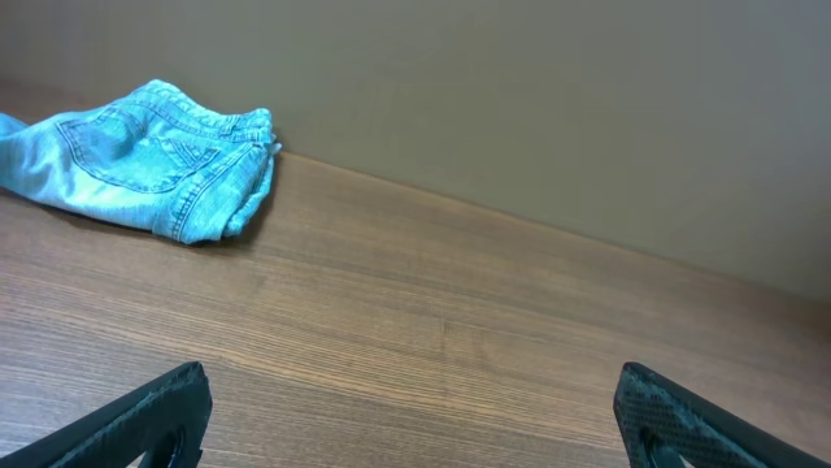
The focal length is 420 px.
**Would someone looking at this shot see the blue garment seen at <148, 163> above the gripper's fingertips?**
yes

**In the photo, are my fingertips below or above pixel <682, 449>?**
above

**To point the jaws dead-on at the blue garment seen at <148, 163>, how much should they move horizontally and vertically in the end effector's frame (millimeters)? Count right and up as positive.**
[-273, -49]

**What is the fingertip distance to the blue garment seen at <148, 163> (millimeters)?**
440

